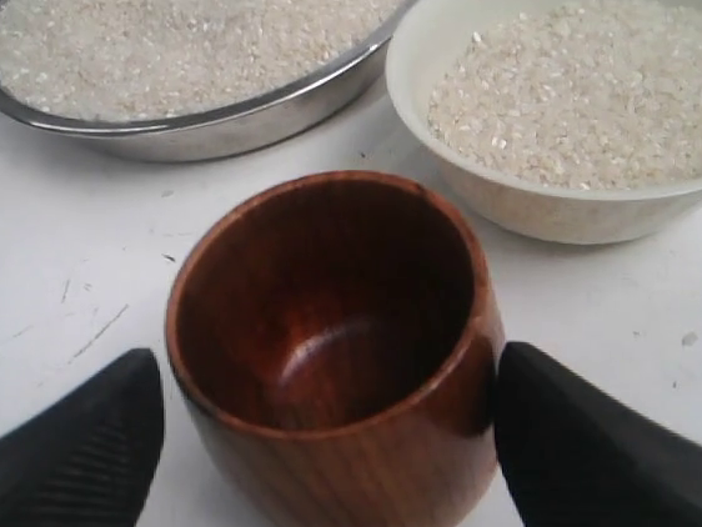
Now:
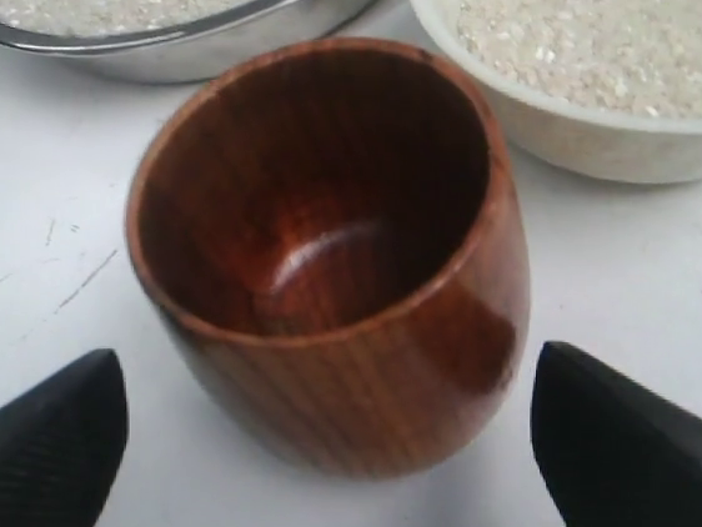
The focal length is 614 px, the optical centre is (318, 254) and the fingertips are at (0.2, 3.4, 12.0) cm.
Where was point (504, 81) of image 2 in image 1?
[466, 162]
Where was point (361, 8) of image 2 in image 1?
[347, 102]
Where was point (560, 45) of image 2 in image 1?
[510, 136]
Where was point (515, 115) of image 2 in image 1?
[475, 188]
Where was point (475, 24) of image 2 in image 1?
[442, 118]
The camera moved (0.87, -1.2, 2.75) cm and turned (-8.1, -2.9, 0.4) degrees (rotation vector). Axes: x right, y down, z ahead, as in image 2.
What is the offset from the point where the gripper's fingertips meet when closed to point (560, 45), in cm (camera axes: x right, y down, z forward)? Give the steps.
In image 1: (510, 136)
Lens distortion: small
With the camera's turn undone = (510, 136) rotated by (8.1, 2.9, -0.4) degrees = (552, 38)
Disparity in x = 552 - 560 = -8 px, too small to triangulate
Depth: about 16.7 cm
Right of the camera = (x - centre x) * depth / focal length = (560 - 318) * 16.7 / 614 = 6.6 cm
Down from the camera = (y - centre y) * depth / focal length = (45 - 254) * 16.7 / 614 = -5.7 cm
From the fingertips = (right, down, depth) - fingertips = (6.6, -5.7, 16.7) - (0.2, 3.4, 12.0) = (6.4, -9.1, 4.7) cm
Between the fingers? no
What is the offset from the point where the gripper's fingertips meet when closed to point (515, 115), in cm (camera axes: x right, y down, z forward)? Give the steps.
In image 1: (475, 188)
Lens distortion: small
With the camera's turn undone = (475, 188) rotated by (8.1, 2.9, -0.4) degrees = (512, 95)
Disparity in y = 95 - 115 = -20 px
Pixels from centre = 95 - 254 = -159 px
Depth = (focal length * move down - pixels from centre * move ahead) / disparity = (614 * (-1.2) - (-159) * 2.75) / (-20) = (-736.8 - (-437.25)) / (-20) = -299.55 / (-20) = 15.0 cm
Right of the camera = (x - centre x) * depth / focal length = (515 - 318) * 15.0 / 614 = 4.8 cm
Down from the camera = (y - centre y) * depth / focal length = (115 - 254) * 15.0 / 614 = -3.4 cm
From the fingertips = (right, down, depth) - fingertips = (4.8, -3.4, 15.0) - (0.2, 3.4, 12.0) = (4.6, -6.8, 3.0) cm
Between the fingers? no
